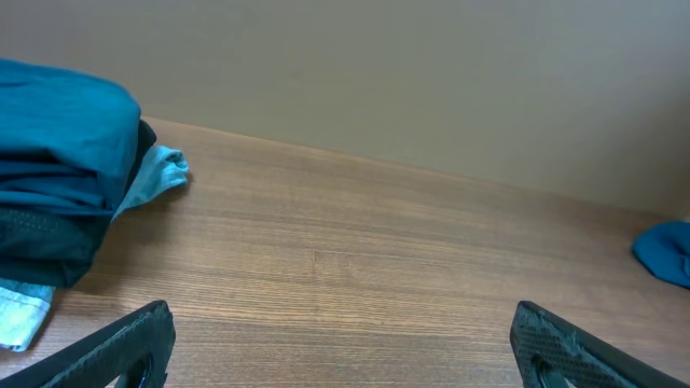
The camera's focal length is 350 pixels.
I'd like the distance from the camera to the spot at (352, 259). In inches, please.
15.5 in.
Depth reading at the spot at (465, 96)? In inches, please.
23.9 in.
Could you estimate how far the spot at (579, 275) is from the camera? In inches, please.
19.6 in.
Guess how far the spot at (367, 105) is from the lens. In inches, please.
23.4 in.
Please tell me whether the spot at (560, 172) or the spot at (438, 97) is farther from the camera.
The spot at (560, 172).
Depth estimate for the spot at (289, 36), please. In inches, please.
20.5 in.
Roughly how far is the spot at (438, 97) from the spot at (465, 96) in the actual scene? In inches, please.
1.9 in.
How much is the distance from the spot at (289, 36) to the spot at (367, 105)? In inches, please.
6.5 in.
